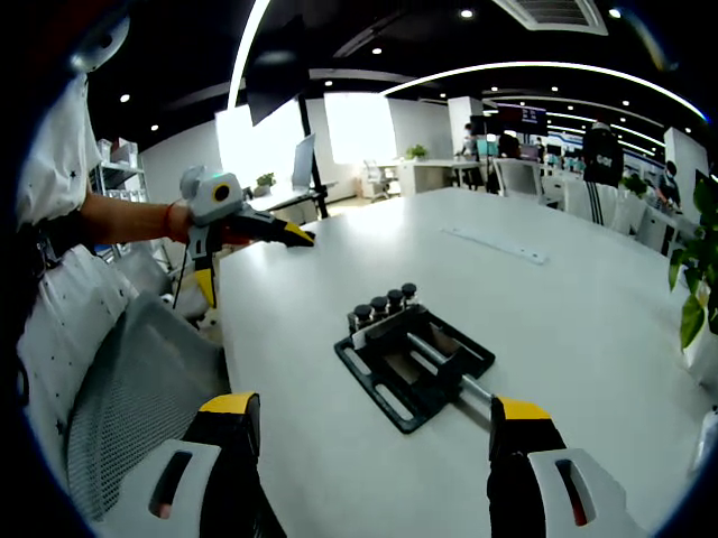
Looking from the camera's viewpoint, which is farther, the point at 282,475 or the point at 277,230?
the point at 277,230

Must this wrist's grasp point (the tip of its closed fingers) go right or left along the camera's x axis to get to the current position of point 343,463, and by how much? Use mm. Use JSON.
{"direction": "left", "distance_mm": 28}

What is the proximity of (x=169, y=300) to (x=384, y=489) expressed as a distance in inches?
56.36

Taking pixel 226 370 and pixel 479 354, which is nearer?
pixel 479 354

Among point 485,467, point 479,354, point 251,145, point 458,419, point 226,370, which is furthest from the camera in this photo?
point 251,145

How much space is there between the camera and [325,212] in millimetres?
1033

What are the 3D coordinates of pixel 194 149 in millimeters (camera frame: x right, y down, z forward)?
(-2992, -2340, 2721)

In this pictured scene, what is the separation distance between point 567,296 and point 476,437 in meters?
0.305

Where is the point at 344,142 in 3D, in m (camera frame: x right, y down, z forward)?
(-0.514, -2.941, 4.214)

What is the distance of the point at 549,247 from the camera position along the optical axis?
47.0 cm

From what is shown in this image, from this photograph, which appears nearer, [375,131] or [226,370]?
[226,370]

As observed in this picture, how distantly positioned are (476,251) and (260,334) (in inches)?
18.08

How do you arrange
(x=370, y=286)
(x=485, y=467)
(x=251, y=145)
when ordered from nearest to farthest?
(x=485, y=467)
(x=370, y=286)
(x=251, y=145)

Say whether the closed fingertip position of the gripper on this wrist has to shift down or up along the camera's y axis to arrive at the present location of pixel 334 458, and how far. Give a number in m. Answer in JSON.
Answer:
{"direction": "down", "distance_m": 0.096}

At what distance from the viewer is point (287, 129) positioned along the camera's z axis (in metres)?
3.444

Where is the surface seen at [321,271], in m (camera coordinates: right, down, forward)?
(-0.102, -0.031, 0.494)

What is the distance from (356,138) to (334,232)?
4628 millimetres

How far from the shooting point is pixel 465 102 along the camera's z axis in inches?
166.45

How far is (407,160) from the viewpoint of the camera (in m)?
4.086

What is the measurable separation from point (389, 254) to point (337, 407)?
36.5 cm

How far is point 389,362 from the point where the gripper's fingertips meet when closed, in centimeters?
11.5

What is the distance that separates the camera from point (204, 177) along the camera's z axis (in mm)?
228

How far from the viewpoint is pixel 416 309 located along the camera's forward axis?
27.6 centimetres

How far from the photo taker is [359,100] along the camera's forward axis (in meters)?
3.992

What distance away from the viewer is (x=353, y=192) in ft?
15.782

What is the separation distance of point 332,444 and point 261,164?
14.495 feet

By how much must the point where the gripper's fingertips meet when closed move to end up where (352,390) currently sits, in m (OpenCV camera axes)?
(-0.023, 0.052, 0.116)
